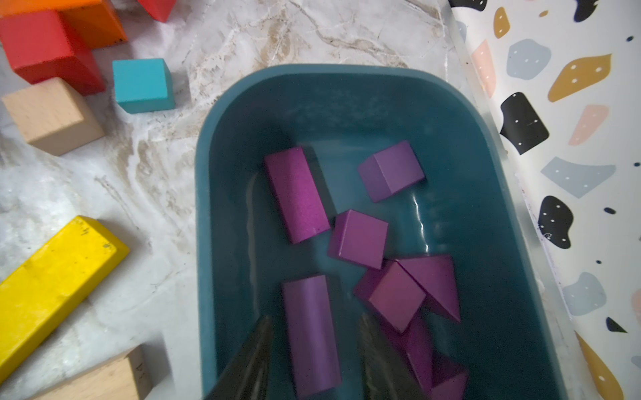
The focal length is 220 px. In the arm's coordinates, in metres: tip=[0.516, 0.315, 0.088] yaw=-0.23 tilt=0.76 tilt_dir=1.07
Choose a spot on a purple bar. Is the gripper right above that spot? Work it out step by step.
Purple bar: pixel (310, 324)
Going straight down, the gripper lands at: (299, 307)
Gap right in the picture ≈ 0.007 m
Gap up in the picture ≈ -0.009 m
Picture right, in the arm's axes = (cos(yaw), sin(yaw)) = (cos(-0.23), sin(-0.23)) = (0.974, -0.228)
Picture up, in the arm's axes = (-sin(yaw), cos(yaw)) = (0.228, 0.974)
Move = gap right * picture right + gap up * picture up = 0.007 * (0.974, -0.228) + (-0.009) * (0.228, 0.974) = (0.005, -0.010) m
Goal = tip + move = (0.516, 0.315) + (0.005, -0.010) = (0.521, 0.305) m
Length of the move = sqrt(0.005^2 + (-0.010)^2) = 0.011 m
Lined up (within 0.02 m)? 0.011 < 0.02, so yes
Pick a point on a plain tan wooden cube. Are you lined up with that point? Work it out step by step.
Plain tan wooden cube: pixel (52, 115)
Going straight down, the gripper lands at: (299, 307)
Gap right in the picture ≈ -0.144 m
Gap up in the picture ≈ 0.098 m
Picture right, in the arm's axes = (cos(yaw), sin(yaw)) = (cos(-0.23), sin(-0.23)) = (0.974, -0.228)
Picture up, in the arm's axes = (-sin(yaw), cos(yaw)) = (0.228, 0.974)
Move = gap right * picture right + gap up * picture up = -0.144 * (0.974, -0.228) + 0.098 * (0.228, 0.974) = (-0.118, 0.128) m
Goal = tip + move = (0.516, 0.315) + (-0.118, 0.128) = (0.398, 0.443) m
Length of the move = sqrt((-0.118)^2 + 0.128^2) = 0.174 m
Lined up (within 0.02 m)? 0.174 >= 0.02, so no
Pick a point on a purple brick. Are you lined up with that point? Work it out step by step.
Purple brick: pixel (303, 214)
Going straight down, the gripper lands at: (299, 307)
Gap right in the picture ≈ 0.002 m
Gap up in the picture ≈ 0.054 m
Picture right, in the arm's axes = (cos(yaw), sin(yaw)) = (cos(-0.23), sin(-0.23)) = (0.974, -0.228)
Picture up, in the arm's axes = (-sin(yaw), cos(yaw)) = (0.228, 0.974)
Move = gap right * picture right + gap up * picture up = 0.002 * (0.974, -0.228) + 0.054 * (0.228, 0.974) = (0.014, 0.052) m
Goal = tip + move = (0.516, 0.315) + (0.014, 0.052) = (0.530, 0.367) m
Length of the move = sqrt(0.014^2 + 0.052^2) = 0.054 m
Lined up (within 0.02 m)? 0.054 >= 0.02, so no
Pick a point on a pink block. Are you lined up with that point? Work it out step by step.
Pink block: pixel (388, 289)
Going straight down, the gripper lands at: (299, 307)
Gap right in the picture ≈ 0.053 m
Gap up in the picture ≈ 0.010 m
Picture right, in the arm's axes = (cos(yaw), sin(yaw)) = (cos(-0.23), sin(-0.23)) = (0.974, -0.228)
Picture up, in the arm's axes = (-sin(yaw), cos(yaw)) = (0.228, 0.974)
Move = gap right * picture right + gap up * picture up = 0.053 * (0.974, -0.228) + 0.010 * (0.228, 0.974) = (0.054, -0.002) m
Goal = tip + move = (0.516, 0.315) + (0.054, -0.002) = (0.570, 0.313) m
Length of the move = sqrt(0.054^2 + (-0.002)^2) = 0.054 m
Lined up (within 0.02 m)? 0.054 >= 0.02, so no
